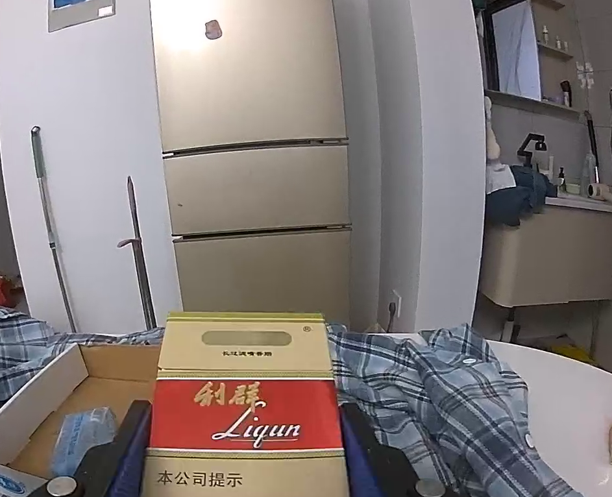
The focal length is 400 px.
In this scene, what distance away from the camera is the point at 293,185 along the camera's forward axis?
111.9 cm

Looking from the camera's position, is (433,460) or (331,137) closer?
(433,460)

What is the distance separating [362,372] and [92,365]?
272 millimetres

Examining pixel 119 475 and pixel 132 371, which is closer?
pixel 119 475

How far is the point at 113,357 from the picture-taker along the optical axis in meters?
0.35

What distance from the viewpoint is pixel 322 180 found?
1.12 metres

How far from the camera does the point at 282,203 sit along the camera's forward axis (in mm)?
1129

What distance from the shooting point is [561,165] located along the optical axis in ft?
5.58

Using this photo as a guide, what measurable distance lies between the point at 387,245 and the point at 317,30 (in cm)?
91.9

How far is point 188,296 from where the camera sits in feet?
3.83

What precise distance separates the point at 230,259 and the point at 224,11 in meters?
0.74

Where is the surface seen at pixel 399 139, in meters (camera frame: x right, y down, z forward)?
(0.349, -0.405, 1.408)

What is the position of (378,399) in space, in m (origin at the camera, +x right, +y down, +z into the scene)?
(0.065, 0.127, 0.324)

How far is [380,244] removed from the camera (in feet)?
5.75

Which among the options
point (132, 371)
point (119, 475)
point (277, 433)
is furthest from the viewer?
point (132, 371)

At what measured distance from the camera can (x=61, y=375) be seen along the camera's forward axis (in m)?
0.31

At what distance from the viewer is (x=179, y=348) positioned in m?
0.12

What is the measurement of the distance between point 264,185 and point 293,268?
0.26 m

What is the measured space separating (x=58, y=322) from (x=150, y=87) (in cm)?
118.5

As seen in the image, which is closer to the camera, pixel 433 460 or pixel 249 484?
pixel 249 484

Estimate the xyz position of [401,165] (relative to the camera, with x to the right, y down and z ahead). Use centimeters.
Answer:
(35.4, -31.0, 142.1)

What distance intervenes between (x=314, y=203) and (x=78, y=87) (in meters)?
1.16

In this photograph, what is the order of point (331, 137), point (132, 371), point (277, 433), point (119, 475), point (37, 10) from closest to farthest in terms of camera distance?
point (119, 475) → point (277, 433) → point (132, 371) → point (331, 137) → point (37, 10)
